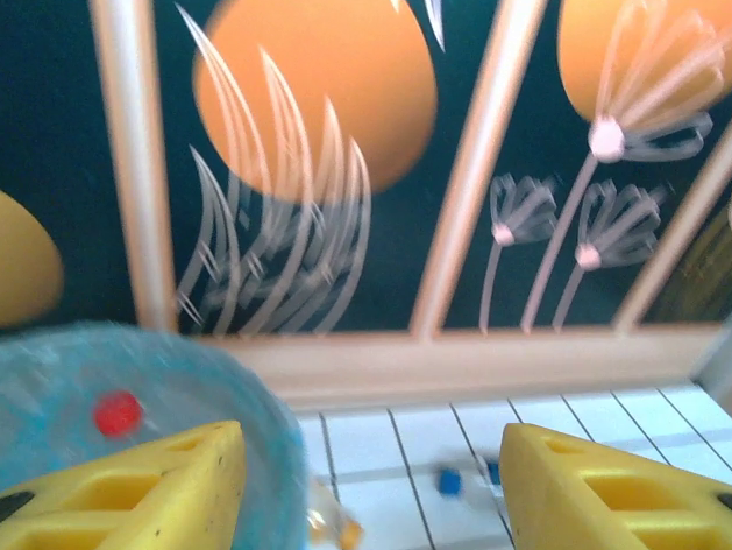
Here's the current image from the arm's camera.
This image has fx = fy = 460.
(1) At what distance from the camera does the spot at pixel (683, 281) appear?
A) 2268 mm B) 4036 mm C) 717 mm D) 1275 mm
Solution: C
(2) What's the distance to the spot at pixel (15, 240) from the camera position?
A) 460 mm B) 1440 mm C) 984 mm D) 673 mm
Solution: A
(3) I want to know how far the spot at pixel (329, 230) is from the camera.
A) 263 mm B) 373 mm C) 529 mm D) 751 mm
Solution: C
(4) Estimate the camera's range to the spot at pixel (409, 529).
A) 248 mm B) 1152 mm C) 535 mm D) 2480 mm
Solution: C
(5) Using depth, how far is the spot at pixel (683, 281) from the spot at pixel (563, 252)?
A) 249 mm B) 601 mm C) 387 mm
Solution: A
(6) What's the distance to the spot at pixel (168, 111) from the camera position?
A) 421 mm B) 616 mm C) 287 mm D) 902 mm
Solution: A
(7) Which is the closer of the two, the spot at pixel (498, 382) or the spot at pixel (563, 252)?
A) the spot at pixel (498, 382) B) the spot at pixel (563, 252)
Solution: B
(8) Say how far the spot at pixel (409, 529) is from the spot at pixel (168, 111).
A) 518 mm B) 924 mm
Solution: A
